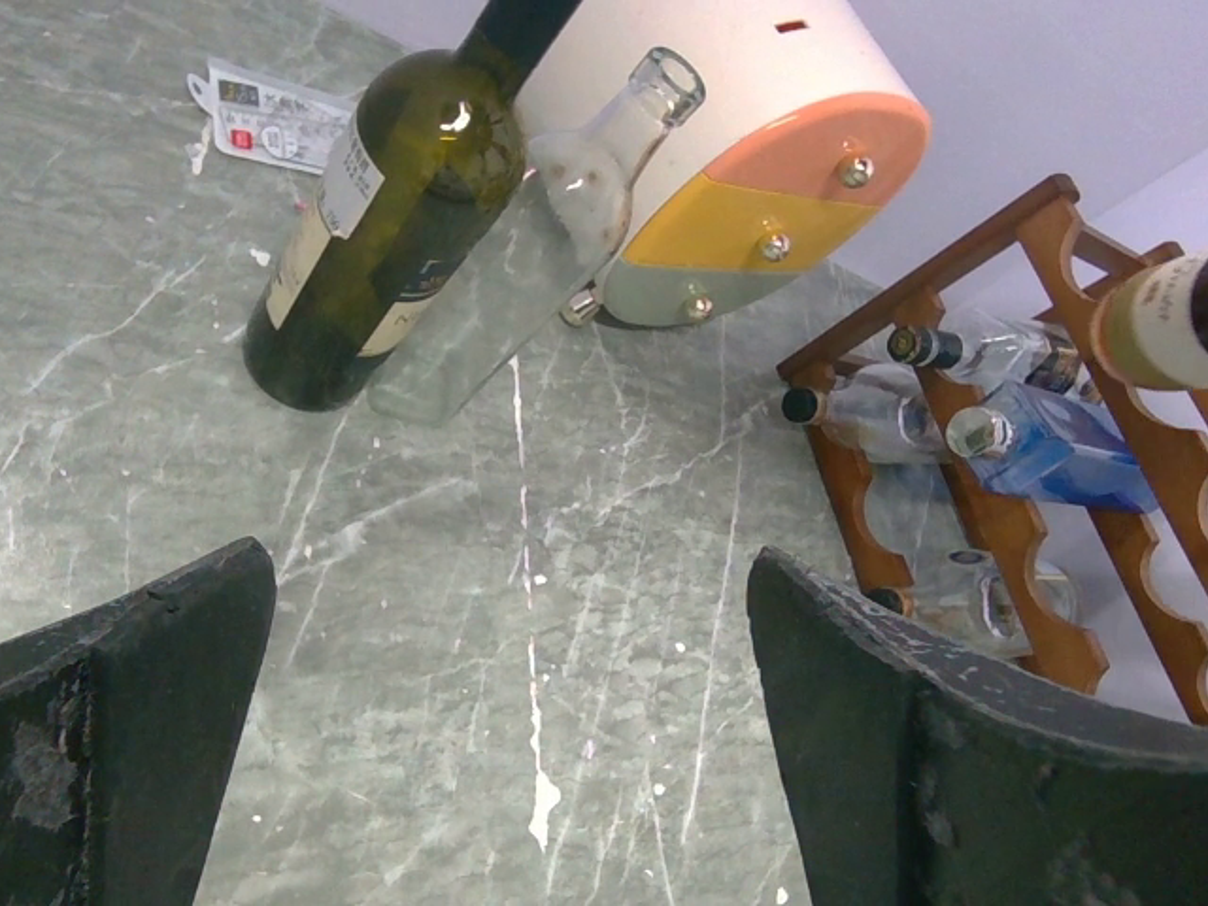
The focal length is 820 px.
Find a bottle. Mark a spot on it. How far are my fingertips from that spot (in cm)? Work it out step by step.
Where the fingertips would meet: at (507, 554), depth ≈ 14.9 cm
Bottle: at (429, 151), depth ≈ 31.9 cm
Ahead = object depth - fingertip depth = 31.9 - 14.9 = 17.0 cm
Right of the fingertips ≈ -3.8 cm
Down from the fingertips ≈ -13.8 cm
Straight-line distance = sqrt(ahead^2 + right^2 + down^2) = sqrt(17.0^2 + (-3.8)^2 + (-13.8)^2) = 22.2 cm
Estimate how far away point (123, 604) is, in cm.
10.8
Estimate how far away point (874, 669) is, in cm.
9.3
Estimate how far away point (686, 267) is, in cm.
56.5
